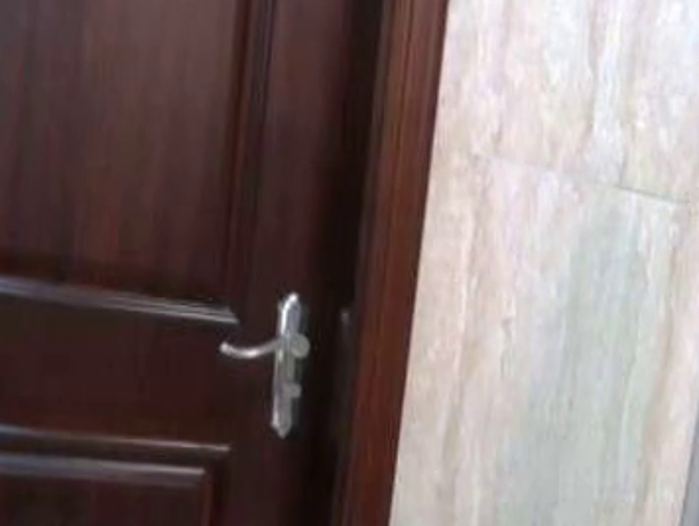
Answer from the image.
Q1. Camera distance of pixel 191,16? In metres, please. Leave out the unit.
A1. 0.825

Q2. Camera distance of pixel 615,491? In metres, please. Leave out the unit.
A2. 0.955

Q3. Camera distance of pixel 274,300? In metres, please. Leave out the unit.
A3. 0.870

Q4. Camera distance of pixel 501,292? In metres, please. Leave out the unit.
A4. 0.882

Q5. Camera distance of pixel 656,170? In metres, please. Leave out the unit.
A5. 0.962

